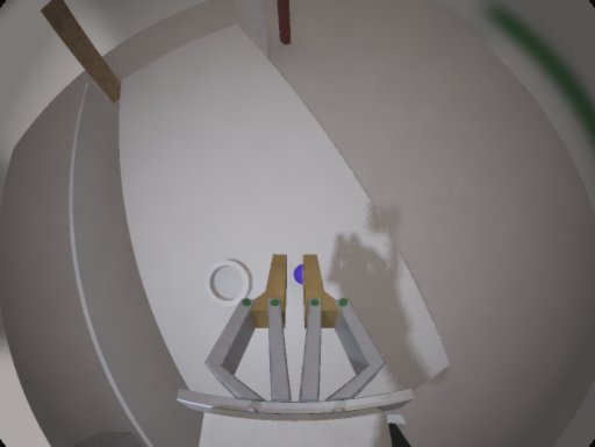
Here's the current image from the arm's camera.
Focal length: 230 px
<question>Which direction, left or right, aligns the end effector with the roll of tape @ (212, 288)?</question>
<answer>left</answer>
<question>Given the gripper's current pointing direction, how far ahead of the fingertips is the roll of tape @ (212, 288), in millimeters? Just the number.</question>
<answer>200</answer>
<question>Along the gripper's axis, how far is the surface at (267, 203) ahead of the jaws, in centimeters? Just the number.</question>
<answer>35.0</answer>
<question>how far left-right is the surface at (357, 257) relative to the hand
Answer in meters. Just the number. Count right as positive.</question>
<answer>0.136</answer>
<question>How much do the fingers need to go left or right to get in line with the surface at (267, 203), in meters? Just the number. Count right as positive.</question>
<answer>-0.063</answer>
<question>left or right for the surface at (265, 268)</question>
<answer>left</answer>
